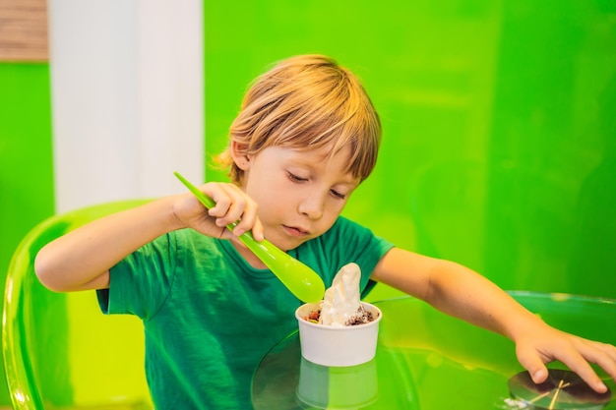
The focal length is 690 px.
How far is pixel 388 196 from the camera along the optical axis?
1.54 m

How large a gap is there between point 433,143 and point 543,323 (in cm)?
77

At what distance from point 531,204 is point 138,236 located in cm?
105

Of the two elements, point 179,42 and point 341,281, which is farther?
point 179,42

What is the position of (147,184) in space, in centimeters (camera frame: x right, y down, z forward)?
(-36, -5, 154)

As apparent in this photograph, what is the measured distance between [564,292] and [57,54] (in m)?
1.27

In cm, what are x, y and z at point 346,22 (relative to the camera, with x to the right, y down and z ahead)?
(8, -39, 146)

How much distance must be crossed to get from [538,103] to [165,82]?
81cm

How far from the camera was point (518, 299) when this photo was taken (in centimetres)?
104

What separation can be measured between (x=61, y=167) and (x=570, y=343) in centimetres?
123

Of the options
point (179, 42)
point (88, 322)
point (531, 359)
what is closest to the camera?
point (531, 359)

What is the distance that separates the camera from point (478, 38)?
4.84ft

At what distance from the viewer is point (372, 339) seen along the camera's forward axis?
0.75 metres

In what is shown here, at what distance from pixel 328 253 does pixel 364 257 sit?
0.06 meters

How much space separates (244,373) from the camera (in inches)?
37.5

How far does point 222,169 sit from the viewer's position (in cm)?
127

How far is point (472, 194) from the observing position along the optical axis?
61.0 inches

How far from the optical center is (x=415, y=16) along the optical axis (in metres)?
1.46

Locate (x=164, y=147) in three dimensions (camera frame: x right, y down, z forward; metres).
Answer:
(-0.32, -0.13, 1.52)

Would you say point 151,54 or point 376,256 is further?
point 151,54

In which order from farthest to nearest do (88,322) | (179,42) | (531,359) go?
(179,42)
(88,322)
(531,359)

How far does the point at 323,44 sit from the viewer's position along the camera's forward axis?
1.46m

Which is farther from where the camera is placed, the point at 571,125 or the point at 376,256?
the point at 571,125
